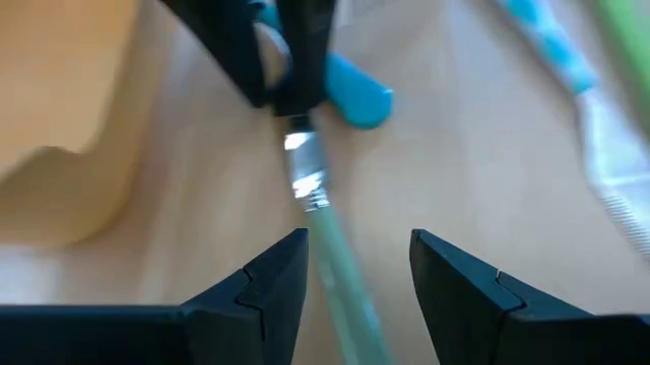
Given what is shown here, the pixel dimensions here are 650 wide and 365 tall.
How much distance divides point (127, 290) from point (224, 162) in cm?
7.1

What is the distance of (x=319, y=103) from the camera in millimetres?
148

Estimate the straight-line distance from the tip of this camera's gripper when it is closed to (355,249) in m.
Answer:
0.021

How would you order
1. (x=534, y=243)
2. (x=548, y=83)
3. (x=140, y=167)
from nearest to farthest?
(x=534, y=243)
(x=548, y=83)
(x=140, y=167)

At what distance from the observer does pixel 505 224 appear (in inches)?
4.77

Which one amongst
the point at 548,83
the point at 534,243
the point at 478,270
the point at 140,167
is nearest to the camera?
the point at 478,270

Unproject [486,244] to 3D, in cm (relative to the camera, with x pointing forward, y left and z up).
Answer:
(12.0, -5.8, -2.2)

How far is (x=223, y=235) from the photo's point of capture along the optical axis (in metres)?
0.144

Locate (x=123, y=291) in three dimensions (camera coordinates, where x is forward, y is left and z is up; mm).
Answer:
(144, 91, -47)

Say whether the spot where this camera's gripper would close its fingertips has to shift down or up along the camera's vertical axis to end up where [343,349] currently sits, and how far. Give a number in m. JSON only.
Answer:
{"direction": "down", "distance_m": 0.039}

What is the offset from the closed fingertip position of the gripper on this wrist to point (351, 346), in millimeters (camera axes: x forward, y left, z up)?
(6, 2, -38)

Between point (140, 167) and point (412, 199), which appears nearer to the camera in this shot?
point (412, 199)

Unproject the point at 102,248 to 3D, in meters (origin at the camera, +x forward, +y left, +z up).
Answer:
(0.155, 0.108, -0.030)

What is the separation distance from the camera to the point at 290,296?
0.257 ft

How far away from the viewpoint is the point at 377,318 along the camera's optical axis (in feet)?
0.389

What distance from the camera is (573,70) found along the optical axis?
0.134 metres

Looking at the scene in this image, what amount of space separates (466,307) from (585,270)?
0.070 m

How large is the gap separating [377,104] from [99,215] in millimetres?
136

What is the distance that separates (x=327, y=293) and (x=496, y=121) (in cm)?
9.9

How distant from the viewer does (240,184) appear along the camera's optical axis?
15.2 cm

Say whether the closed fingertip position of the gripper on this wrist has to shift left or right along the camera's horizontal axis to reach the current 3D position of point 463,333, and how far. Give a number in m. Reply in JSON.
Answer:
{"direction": "right", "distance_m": 0.020}

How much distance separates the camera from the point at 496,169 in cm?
12.9

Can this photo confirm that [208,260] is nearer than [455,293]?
No

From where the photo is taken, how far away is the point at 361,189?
5.47 inches

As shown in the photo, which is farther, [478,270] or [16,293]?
[16,293]

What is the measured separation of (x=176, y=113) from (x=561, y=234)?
0.610 feet

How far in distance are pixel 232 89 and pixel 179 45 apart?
0.058 metres
